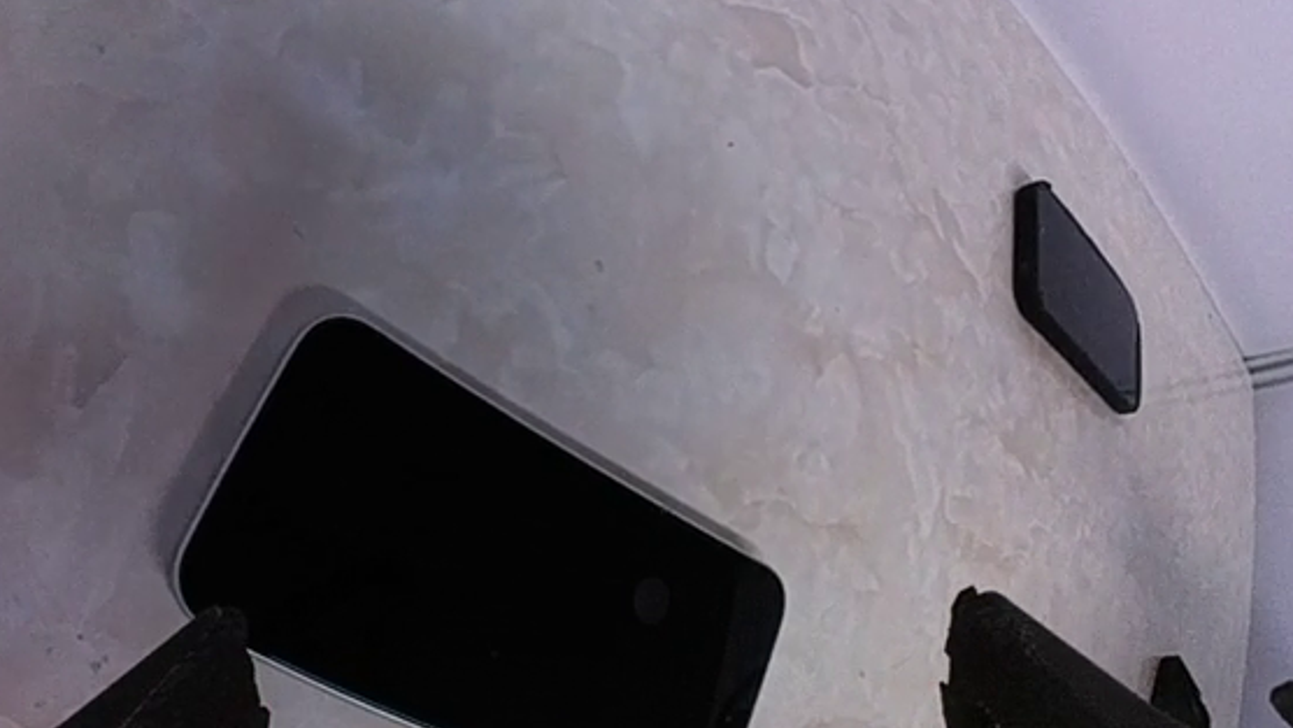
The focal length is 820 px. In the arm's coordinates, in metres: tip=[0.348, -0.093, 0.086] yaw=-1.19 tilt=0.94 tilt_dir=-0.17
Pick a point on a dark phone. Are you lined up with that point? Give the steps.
Dark phone: at (415, 550)
Spot straight below the gripper: (385, 599)
Offset right in the image: about 0.006 m
Offset up in the image: about 0.010 m
Image right, in the arm's axes = (cos(yaw), sin(yaw)) = (cos(-1.19), sin(-1.19)) = (0.372, -0.928)
Image up, in the arm's axes = (-sin(yaw), cos(yaw)) = (0.928, 0.372)
Move = offset right * image right + offset up * image up = 0.006 * (0.372, -0.928) + 0.010 * (0.928, 0.372) = (0.012, -0.002) m
Target = tip + move = (0.348, -0.093) + (0.012, -0.002) = (0.360, -0.095) m
Length of the move = sqrt(0.012^2 + (-0.002)^2) = 0.012 m
Lined up (within 0.02 m)? 0.012 < 0.02, so yes
